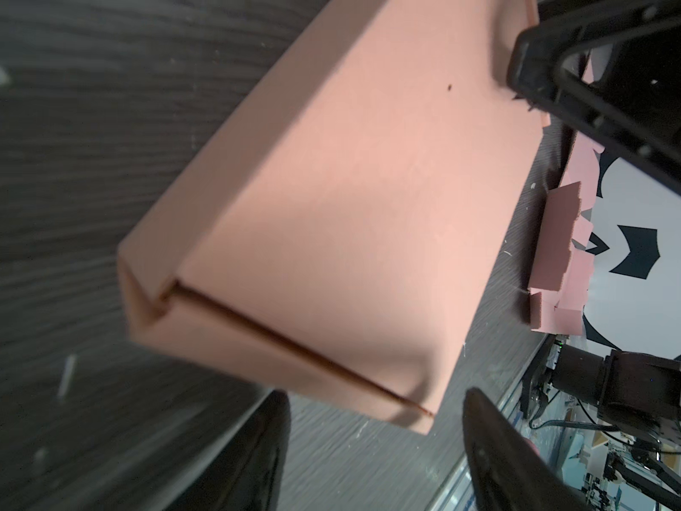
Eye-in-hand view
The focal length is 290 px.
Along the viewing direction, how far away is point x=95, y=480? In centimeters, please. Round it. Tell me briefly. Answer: The picture puts point x=95, y=480 at a depth of 8 cm.
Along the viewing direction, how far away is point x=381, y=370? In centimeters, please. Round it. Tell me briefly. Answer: The picture puts point x=381, y=370 at a depth of 8 cm.
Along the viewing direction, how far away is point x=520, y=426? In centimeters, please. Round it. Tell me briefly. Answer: The picture puts point x=520, y=426 at a depth of 35 cm.
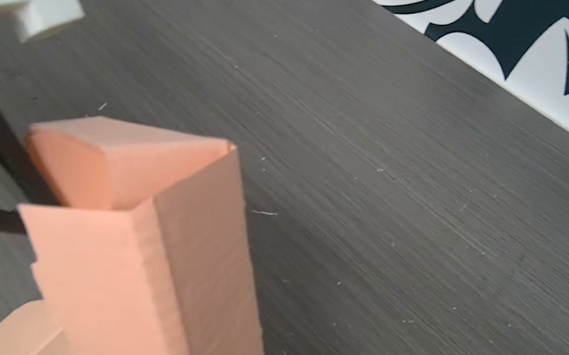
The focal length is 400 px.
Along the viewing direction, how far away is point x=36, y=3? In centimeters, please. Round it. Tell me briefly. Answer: The picture puts point x=36, y=3 at a depth of 20 cm.
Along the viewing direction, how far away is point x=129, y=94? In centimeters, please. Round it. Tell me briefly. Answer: The picture puts point x=129, y=94 at a depth of 40 cm.
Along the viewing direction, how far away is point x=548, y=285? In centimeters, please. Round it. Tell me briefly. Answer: The picture puts point x=548, y=285 at a depth of 34 cm.
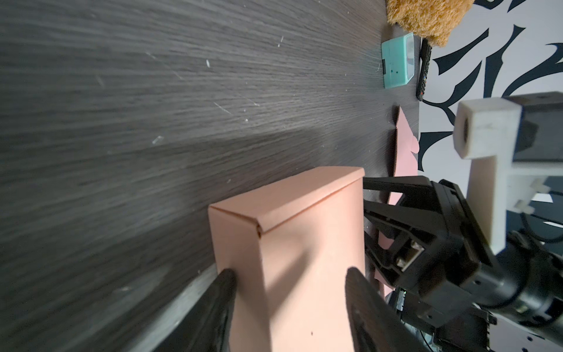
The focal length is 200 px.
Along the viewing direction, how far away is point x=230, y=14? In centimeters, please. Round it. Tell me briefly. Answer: The picture puts point x=230, y=14 at a depth of 10 cm.
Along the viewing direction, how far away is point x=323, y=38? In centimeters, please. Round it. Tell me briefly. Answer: The picture puts point x=323, y=38 at a depth of 17 cm.
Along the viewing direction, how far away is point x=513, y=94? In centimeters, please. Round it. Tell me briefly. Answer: The picture puts point x=513, y=94 at a depth of 46 cm.
